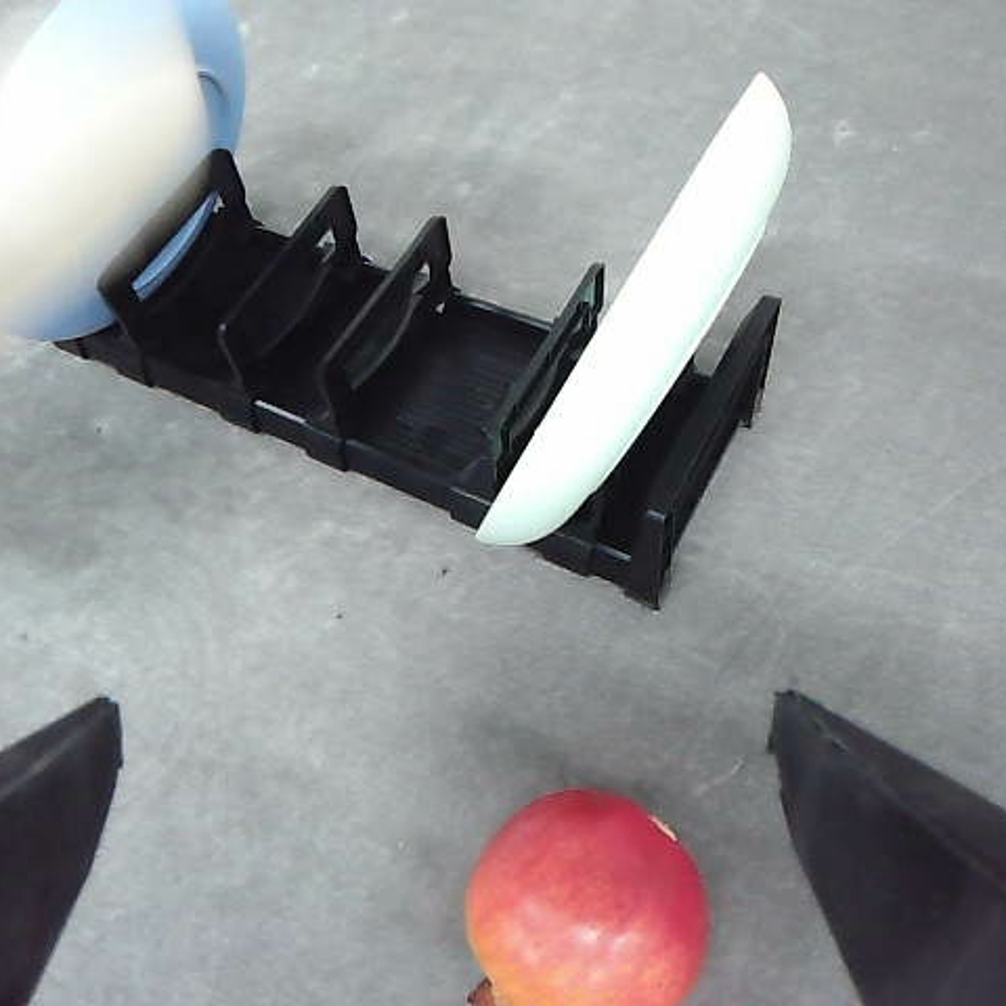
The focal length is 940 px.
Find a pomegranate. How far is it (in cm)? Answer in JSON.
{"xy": [585, 891], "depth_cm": 29.7}
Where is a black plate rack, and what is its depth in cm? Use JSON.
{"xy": [418, 386], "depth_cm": 49.4}
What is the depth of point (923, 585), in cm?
40.4
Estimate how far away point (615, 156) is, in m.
0.56
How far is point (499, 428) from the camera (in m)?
0.40
